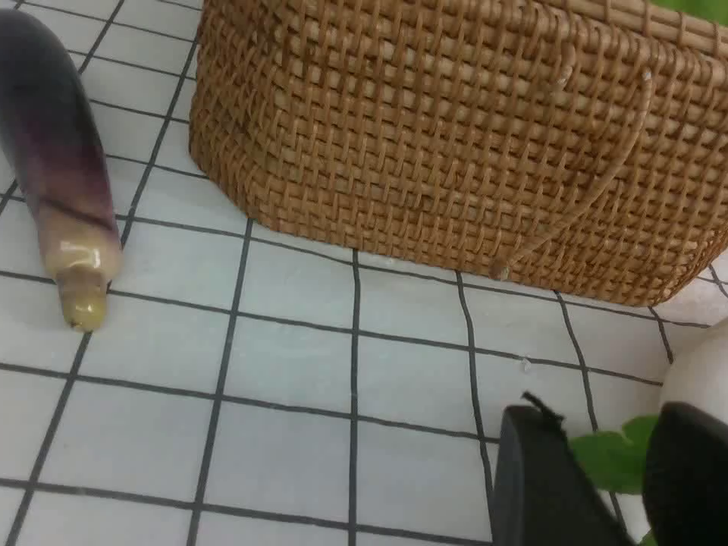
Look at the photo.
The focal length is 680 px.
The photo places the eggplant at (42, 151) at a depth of 25.4cm.
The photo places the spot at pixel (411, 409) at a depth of 24.7cm.
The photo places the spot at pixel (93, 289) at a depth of 23.4cm.
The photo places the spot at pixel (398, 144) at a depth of 25.3cm.
